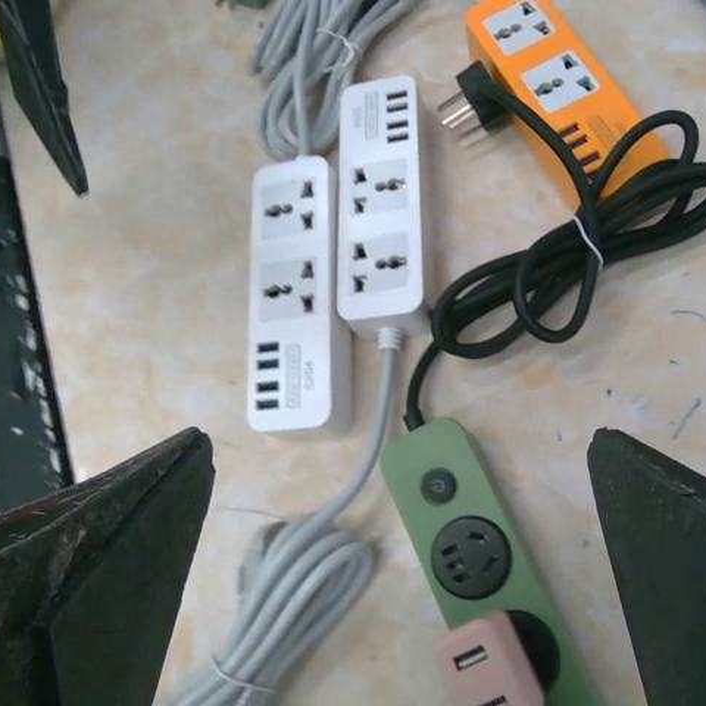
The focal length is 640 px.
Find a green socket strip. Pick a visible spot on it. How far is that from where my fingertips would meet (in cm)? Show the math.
Where the fingertips would meet: pixel (404, 445), depth: about 14.9 cm
Green socket strip: pixel (483, 574), depth: about 28.2 cm
Ahead = object depth - fingertip depth = 28.2 - 14.9 = 13.3 cm
Right of the fingertips: about 3.1 cm
Down from the fingertips: about 7.6 cm
Straight-line distance = sqrt(ahead^2 + right^2 + down^2) = sqrt(13.3^2 + 3.1^2 + 7.6^2) = 15.6 cm
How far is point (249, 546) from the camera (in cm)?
34.5
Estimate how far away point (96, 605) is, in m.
0.096
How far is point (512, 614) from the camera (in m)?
0.274
